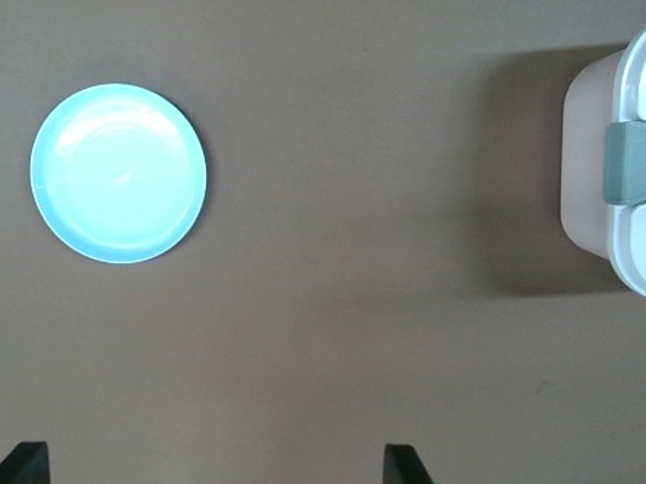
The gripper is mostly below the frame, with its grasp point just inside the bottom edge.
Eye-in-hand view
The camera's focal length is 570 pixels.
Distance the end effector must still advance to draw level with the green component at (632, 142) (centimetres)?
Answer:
~28.3 cm
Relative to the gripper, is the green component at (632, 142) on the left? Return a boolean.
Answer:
false
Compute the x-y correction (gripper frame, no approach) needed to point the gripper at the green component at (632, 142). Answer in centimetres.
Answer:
30.4 cm right, then 13.1 cm up
